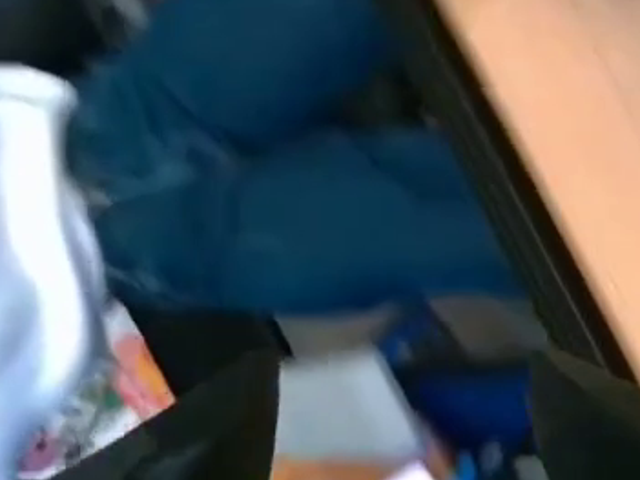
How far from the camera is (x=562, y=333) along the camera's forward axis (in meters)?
0.260

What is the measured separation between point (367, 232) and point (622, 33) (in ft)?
1.261

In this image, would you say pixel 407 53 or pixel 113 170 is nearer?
pixel 407 53

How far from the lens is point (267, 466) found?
89mm

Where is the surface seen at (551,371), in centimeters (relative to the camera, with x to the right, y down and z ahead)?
(4.0, 2.3, 9.8)

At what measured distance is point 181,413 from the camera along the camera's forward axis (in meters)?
0.075

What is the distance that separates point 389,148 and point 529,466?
0.308m

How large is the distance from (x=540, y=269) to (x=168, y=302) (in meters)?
0.555

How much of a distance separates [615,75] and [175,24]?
530 millimetres

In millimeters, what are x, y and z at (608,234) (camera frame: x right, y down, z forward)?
(118, -2, 234)

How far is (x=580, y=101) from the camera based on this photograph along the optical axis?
226 mm

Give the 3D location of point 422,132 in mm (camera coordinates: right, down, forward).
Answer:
(96, -100, 554)

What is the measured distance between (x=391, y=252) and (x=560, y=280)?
0.318 metres

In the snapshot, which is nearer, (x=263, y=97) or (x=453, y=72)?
(x=453, y=72)

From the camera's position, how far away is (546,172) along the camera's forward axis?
248 millimetres

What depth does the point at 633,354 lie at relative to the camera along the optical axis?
0.243m

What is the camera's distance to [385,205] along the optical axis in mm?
564

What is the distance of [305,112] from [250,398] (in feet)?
1.870

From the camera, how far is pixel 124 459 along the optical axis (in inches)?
2.52

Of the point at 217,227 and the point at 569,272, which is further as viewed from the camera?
the point at 217,227

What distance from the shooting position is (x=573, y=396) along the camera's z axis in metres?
0.090
